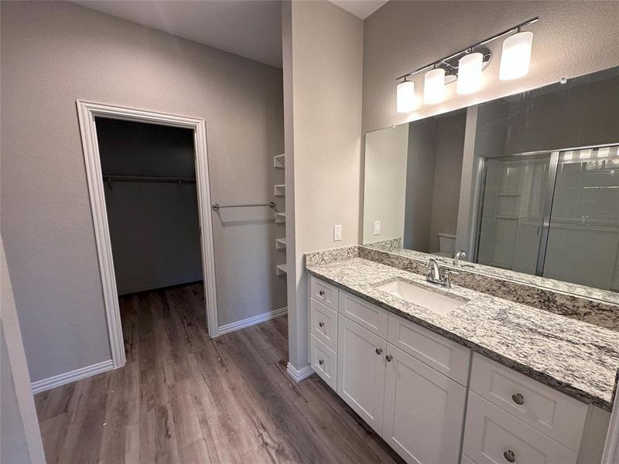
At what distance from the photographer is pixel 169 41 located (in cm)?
198

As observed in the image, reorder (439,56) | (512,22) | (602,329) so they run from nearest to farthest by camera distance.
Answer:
1. (602,329)
2. (512,22)
3. (439,56)

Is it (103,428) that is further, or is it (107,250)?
(107,250)

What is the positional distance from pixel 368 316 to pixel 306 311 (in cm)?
64

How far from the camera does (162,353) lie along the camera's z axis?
222 centimetres

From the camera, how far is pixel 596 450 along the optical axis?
681 millimetres

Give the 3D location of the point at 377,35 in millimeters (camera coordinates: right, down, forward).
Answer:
(476, -1383, 1787)

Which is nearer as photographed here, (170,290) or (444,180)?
(444,180)

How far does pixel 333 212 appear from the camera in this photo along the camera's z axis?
189cm

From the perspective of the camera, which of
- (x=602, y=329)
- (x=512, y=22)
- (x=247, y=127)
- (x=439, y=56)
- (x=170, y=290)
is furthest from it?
(x=170, y=290)

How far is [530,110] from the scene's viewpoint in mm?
1184

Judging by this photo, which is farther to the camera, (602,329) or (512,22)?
(512,22)

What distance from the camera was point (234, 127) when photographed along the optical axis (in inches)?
92.2

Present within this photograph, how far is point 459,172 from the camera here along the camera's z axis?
1488 millimetres

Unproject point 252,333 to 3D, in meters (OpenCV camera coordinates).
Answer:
(-0.57, 1.01, 2.54)

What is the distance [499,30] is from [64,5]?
256 centimetres

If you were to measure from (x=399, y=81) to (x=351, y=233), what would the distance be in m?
1.10

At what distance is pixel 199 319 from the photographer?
2.78 metres

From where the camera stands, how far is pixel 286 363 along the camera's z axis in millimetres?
2098

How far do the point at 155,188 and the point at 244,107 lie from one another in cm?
197

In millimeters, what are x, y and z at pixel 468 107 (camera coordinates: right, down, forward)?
(867, -677, 1388)

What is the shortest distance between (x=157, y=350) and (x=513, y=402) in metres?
2.51

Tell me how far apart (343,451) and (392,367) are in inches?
23.3
